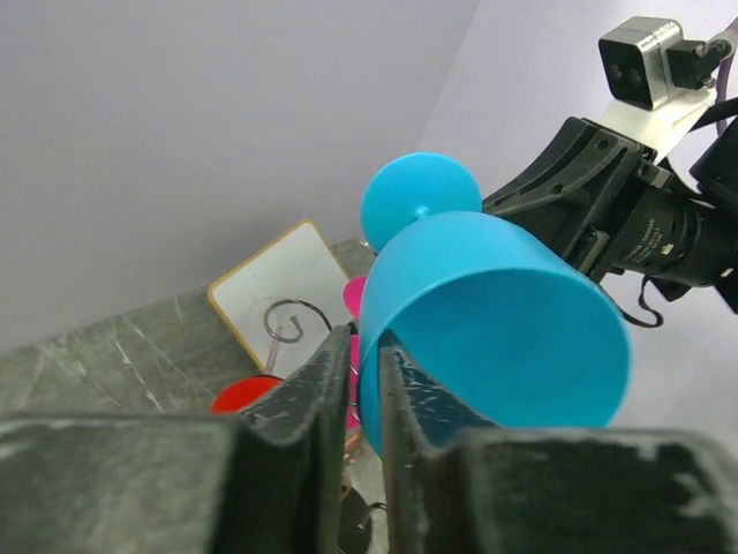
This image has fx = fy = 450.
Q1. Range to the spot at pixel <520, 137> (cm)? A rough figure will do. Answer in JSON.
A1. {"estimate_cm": 84}

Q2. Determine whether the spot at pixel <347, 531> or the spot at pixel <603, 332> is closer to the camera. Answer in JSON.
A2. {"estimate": "spot at pixel <603, 332>"}

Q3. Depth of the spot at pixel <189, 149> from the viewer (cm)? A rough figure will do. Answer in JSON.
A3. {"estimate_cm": 63}

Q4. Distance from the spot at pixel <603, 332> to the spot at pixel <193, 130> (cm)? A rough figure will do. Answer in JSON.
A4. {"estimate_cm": 60}

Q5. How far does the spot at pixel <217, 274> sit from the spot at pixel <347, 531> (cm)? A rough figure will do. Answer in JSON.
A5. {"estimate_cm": 50}

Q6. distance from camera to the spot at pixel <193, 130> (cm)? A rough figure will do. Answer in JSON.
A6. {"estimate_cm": 61}

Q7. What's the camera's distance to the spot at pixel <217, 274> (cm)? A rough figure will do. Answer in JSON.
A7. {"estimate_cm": 84}

